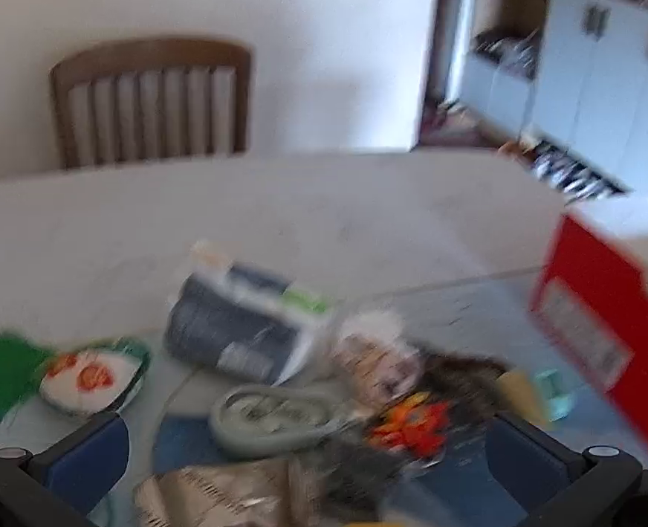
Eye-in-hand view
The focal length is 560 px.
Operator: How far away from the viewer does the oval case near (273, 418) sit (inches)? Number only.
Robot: 13.1
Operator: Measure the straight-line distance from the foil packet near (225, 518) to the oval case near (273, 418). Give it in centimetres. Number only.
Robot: 9.6
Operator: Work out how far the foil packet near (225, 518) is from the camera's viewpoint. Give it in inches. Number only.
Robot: 9.5
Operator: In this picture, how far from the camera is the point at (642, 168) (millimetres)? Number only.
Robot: 2077
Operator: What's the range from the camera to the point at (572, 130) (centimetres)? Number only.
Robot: 242.9
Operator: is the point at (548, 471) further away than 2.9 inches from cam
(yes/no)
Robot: yes
